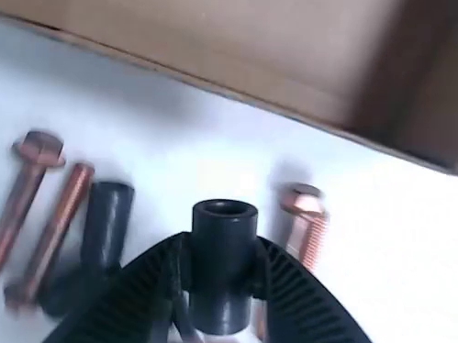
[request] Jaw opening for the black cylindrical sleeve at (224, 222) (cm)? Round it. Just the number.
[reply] 2
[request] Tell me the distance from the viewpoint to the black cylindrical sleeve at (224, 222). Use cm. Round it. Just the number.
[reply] 12
